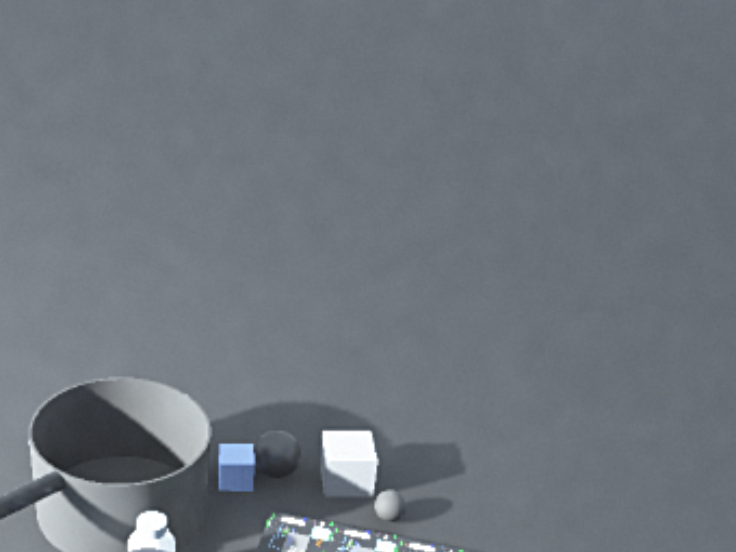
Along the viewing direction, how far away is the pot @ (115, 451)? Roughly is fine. 1.5 meters
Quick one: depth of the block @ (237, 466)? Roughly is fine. 1.5 meters
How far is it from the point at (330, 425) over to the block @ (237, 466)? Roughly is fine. 0.2 meters
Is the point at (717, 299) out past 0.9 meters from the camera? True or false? true
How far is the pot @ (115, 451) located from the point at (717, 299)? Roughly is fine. 1.0 meters
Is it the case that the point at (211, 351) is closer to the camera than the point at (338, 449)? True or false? false
